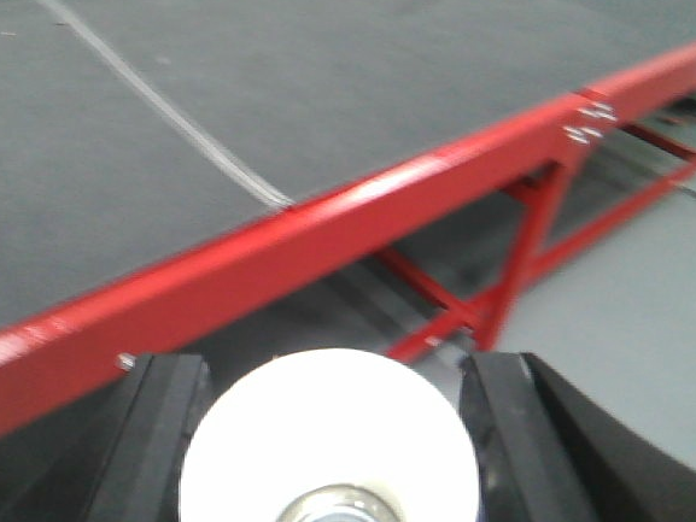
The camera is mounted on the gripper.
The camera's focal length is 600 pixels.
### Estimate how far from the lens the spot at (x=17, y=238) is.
58.4 centimetres.

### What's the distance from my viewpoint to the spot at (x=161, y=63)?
90.3 centimetres.

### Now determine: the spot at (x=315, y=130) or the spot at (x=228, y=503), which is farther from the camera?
The spot at (x=315, y=130).

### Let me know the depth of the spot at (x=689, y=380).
167.2 centimetres.

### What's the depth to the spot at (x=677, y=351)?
174.5 centimetres.

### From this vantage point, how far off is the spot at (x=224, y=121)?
78.7 centimetres.

